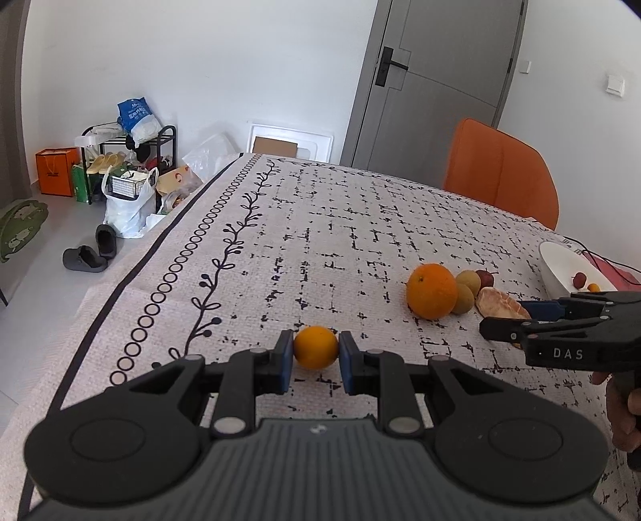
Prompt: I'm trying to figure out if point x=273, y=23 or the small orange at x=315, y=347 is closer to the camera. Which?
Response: small orange at x=315, y=347

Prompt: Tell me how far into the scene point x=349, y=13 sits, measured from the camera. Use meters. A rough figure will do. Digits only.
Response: 1.14

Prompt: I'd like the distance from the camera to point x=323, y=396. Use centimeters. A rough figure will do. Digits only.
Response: 15

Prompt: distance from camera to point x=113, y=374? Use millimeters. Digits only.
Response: 129

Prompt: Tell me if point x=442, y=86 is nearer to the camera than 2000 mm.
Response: Yes

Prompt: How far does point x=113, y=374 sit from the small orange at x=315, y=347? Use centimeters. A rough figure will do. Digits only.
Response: 12

